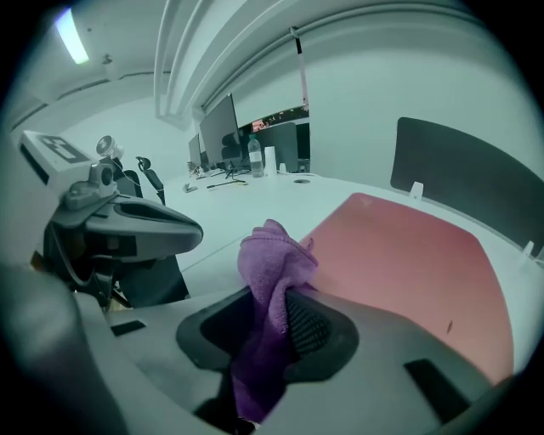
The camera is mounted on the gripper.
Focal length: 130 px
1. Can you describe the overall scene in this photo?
A gripper with dark finger pads is in the foreground of a bright indoor workspace, holding a purple item. Ahead is a white tabletop with a reddish-pink mat, a dark divider panel, monitors and a clear bottle. Other robotic-looking equipment stands on the left.
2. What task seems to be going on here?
The gripper seems to be picking up or moving a purple cloth at a table.
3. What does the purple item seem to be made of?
It seems to be made of soft fabric.
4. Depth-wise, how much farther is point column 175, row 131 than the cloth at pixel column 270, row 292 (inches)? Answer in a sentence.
Seen from the camera, point column 175, row 131 lies further off than the cloth at pixel column 270, row 292 by about 61.0 inches.
